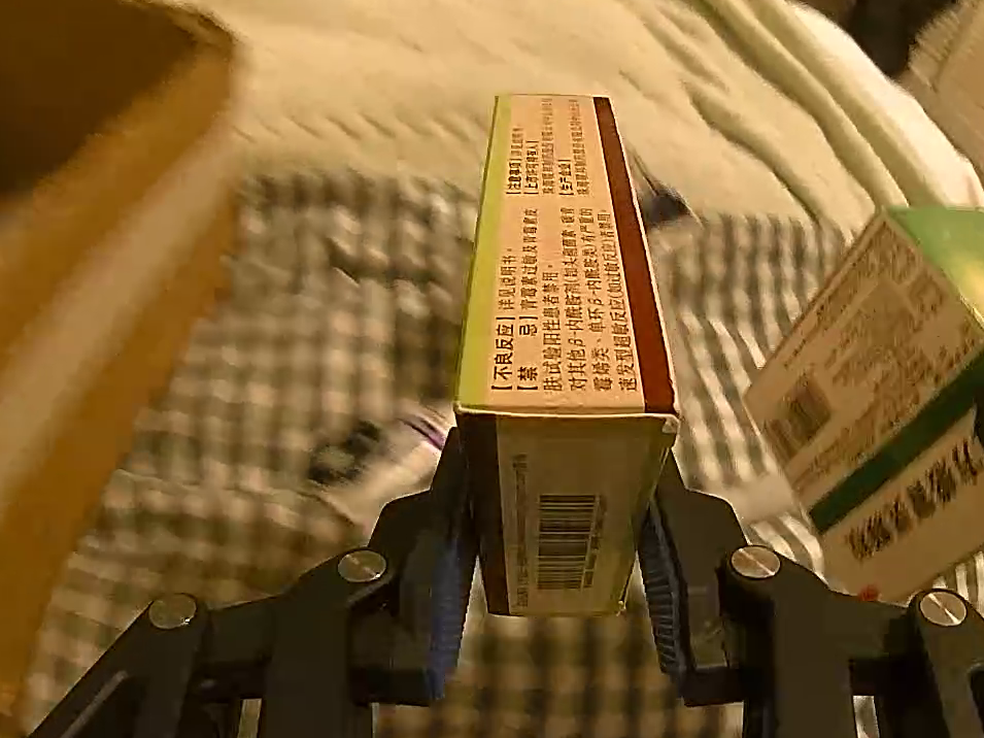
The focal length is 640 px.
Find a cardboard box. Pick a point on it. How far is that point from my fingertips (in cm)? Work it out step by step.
Where the fingertips would meet: pixel (551, 449), depth ~ 13.1 cm
Cardboard box: pixel (568, 423), depth ~ 8.0 cm
Forward = object depth - fingertip depth = 8.0 - 13.1 = -5.1 cm
Right of the fingertips ~ 0.2 cm
Down from the fingertips ~ -1.7 cm
Straight-line distance = sqrt(forward**2 + right**2 + down**2) = sqrt((-5.1)**2 + 0.2**2 + (-1.7)**2) = 5.4 cm
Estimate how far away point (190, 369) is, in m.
0.262
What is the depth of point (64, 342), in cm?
14.6
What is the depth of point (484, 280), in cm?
10.1
